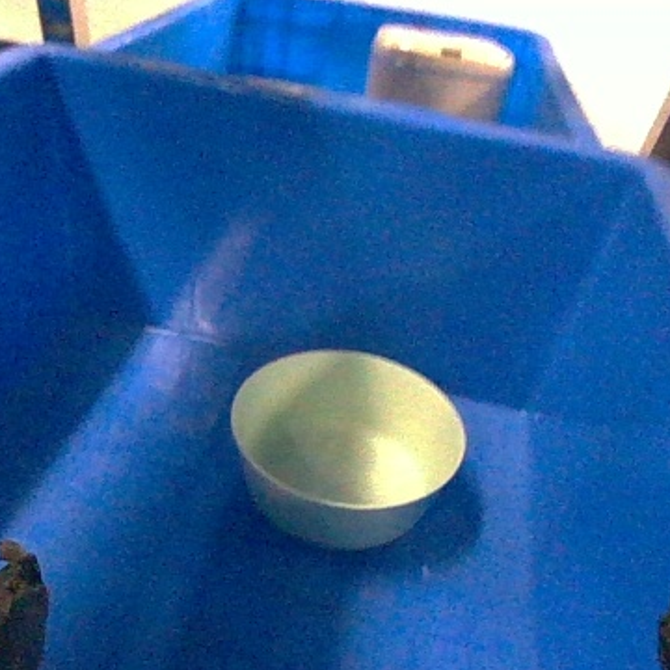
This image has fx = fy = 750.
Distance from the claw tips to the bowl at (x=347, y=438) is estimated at 35 centimeters.
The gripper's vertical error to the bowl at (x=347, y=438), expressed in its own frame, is 16 centimeters down.
